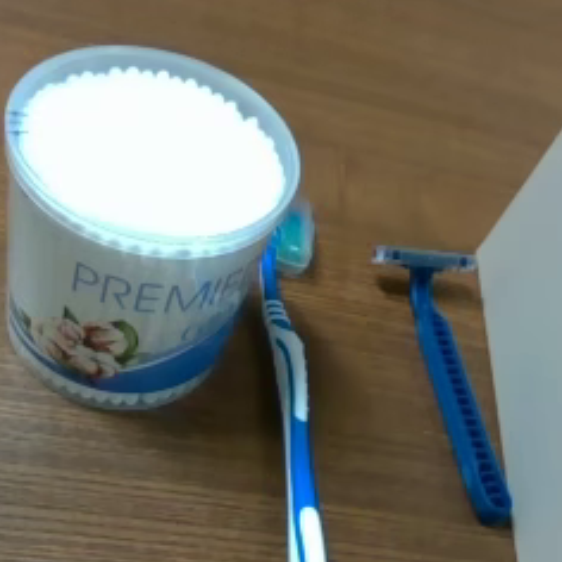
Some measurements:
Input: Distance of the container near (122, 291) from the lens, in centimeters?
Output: about 20.1 cm
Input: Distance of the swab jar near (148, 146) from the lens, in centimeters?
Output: about 21.0 cm
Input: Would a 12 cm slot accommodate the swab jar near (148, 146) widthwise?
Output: yep
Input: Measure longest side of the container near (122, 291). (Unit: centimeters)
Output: about 10.8 cm
